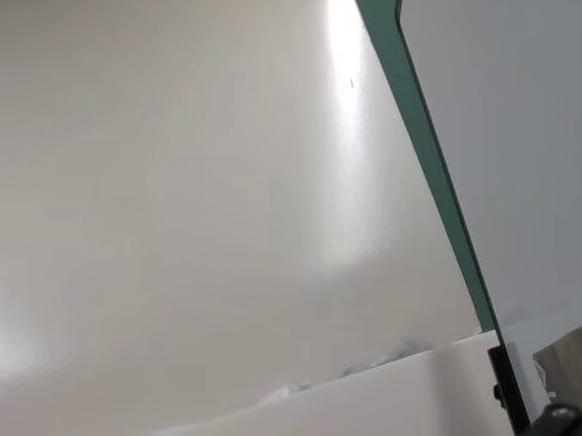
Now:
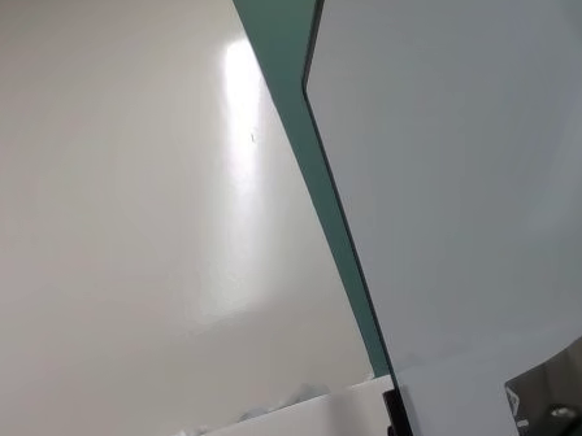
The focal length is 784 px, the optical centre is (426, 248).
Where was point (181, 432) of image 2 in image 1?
[284, 387]
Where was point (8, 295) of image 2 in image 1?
[118, 248]
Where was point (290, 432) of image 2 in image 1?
[392, 389]
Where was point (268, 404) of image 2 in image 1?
[371, 359]
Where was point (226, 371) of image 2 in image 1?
[329, 325]
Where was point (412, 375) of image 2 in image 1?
[516, 332]
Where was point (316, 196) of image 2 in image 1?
[419, 145]
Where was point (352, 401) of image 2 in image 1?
[456, 358]
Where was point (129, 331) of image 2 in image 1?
[234, 284]
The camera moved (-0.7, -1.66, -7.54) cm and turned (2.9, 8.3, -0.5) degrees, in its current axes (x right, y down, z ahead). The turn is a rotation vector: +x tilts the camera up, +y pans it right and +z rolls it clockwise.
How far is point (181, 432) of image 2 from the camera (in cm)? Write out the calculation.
Same point in image 1: (284, 387)
Lens distortion: small
Without the rotation = (284, 387) rotated by (-2.9, -8.3, 0.5) degrees = (159, 433)
Parallax in x = 159 - 181 = -22 px
Pixels from centre = 159 - 426 = -267 px
Depth = (focal length * move right - pixels from centre * move ahead) / parallax = (784 * (-0.7) - (-267) * (-7.54)) / (-22) = (-548.8 - 2013.18) / (-22) = -2561.98 / (-22) = 116.5 cm
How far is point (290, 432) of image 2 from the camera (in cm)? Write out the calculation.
Same point in image 1: (392, 389)
Lens distortion: small
Without the rotation = (392, 389) rotated by (-2.9, -8.3, 0.5) degrees = (274, 432)
Parallax in x = 274 - 290 = -16 px
Pixels from centre = 274 - 426 = -152 px
Depth = (focal length * move right - pixels from centre * move ahead) / parallax = (784 * (-0.7) - (-152) * (-7.54)) / (-16) = (-548.8 - 1146.08) / (-16) = -1694.88 / (-16) = 105.9 cm
